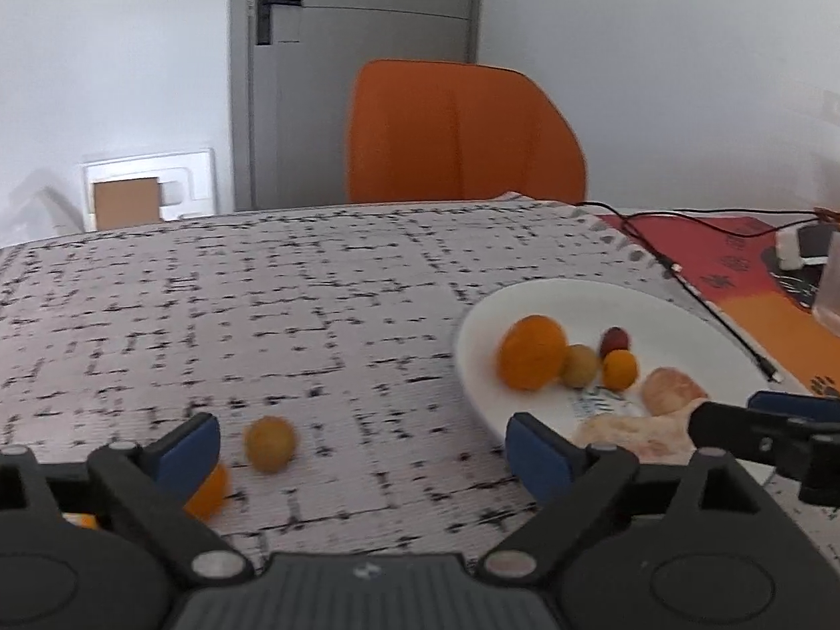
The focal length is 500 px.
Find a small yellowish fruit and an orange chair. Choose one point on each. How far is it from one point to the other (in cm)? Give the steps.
Small yellowish fruit: pixel (271, 443), depth ≈ 22.1 cm
Orange chair: pixel (458, 132), depth ≈ 82.9 cm
Offset in the image plane ≈ 41.5 cm
Depth offset = 82.9 - 22.1 = 60.8 cm
Total distance = √(offset in the image plane² + depth offset²) = √(41.5² + 60.8²) = 73.6 cm
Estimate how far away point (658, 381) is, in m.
0.267
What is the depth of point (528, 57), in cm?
137.7
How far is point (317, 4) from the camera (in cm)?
143.3
